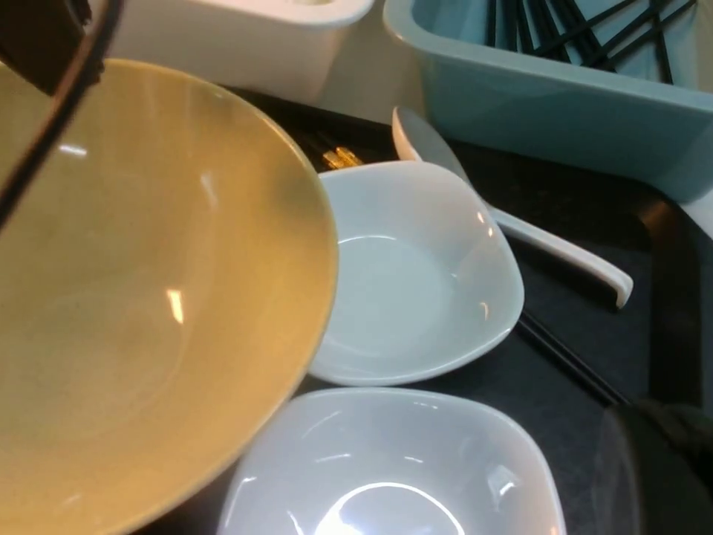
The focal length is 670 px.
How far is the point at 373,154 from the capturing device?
1.314ft

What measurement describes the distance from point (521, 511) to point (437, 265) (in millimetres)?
129

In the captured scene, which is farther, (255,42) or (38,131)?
(255,42)

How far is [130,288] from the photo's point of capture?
29.7 cm

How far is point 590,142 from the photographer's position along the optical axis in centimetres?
36.4

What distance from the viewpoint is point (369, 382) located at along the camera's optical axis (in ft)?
0.94

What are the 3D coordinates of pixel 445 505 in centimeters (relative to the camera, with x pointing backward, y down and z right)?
(-27.4, 9.8, 3.6)

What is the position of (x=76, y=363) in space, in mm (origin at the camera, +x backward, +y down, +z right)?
(-281, 39, -113)

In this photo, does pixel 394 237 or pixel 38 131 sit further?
pixel 394 237

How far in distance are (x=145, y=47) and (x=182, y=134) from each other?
160 millimetres

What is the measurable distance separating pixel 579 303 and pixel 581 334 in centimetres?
1.8

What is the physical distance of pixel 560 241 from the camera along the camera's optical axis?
34.2 centimetres

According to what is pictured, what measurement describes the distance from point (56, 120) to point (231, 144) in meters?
0.06

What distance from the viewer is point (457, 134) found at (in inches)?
15.63

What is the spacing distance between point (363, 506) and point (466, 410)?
5.8 cm

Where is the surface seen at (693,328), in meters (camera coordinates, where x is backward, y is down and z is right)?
(-0.308, 0.029, 0.159)

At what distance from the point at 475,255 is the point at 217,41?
0.19m

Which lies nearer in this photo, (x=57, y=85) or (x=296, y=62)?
(x=57, y=85)

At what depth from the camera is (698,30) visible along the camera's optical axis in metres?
0.47

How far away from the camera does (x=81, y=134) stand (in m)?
0.28

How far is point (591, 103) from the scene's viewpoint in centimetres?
33.5
